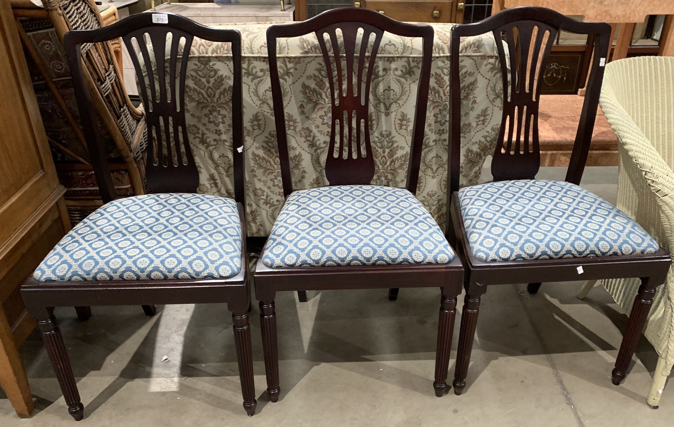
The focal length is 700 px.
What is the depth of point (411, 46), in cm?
209.1
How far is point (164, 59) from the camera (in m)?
1.91
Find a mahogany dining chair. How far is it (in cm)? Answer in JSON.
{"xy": [160, 218], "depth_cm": 185.0}
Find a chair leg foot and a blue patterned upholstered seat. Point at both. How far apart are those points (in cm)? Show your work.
Chair leg foot: at (633, 330), depth ≈ 189.5 cm
Blue patterned upholstered seat: at (150, 241), depth ≈ 175.3 cm
Offset across the image ≈ 130.1 cm
Depth offset = 189.5 - 175.3 = 14.2 cm
Distance = √(offset across the image² + depth offset²) = √(130.1² + 14.2²) = 130.9 cm
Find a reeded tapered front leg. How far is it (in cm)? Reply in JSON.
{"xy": [60, 364], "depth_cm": 179.9}
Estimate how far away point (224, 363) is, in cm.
209.2
